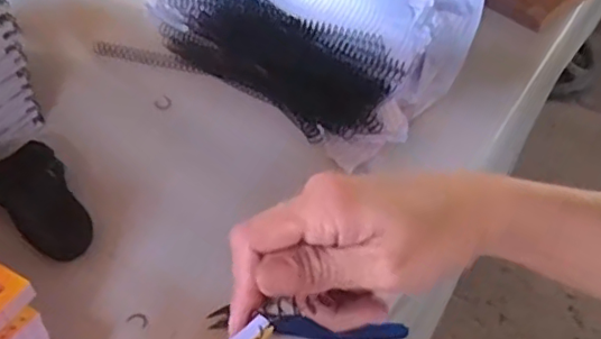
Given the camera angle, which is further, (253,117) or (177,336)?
(253,117)

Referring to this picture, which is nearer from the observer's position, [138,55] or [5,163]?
[5,163]

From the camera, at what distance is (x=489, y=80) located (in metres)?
0.660

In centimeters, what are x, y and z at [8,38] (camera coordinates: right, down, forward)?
(-21.7, -9.7, 48.3)

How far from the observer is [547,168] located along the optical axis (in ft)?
5.145

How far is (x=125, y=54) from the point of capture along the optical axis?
1.948 ft

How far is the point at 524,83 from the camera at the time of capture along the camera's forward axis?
0.659 metres

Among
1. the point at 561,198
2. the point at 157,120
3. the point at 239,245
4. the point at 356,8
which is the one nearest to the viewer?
the point at 239,245

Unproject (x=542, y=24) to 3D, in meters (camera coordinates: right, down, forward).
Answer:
(0.234, -0.141, 0.624)

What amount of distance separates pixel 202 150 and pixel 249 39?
12.8 centimetres

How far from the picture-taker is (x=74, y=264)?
0.451m

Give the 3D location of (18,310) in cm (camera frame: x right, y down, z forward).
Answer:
(-15.6, 7.8, 36.1)

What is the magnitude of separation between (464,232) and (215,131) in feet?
0.997

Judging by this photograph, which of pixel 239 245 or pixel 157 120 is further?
pixel 157 120

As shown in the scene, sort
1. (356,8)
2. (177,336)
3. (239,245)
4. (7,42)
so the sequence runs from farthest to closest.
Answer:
(356,8) → (7,42) → (177,336) → (239,245)

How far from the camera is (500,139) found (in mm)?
724

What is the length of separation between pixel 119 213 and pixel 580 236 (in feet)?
1.054

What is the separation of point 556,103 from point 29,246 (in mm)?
1460

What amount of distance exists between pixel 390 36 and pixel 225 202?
9.05 inches

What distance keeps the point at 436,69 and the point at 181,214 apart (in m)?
0.239

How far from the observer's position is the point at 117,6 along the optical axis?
62.6 centimetres

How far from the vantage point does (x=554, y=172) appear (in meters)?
1.585

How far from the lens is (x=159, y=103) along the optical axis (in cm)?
55.6
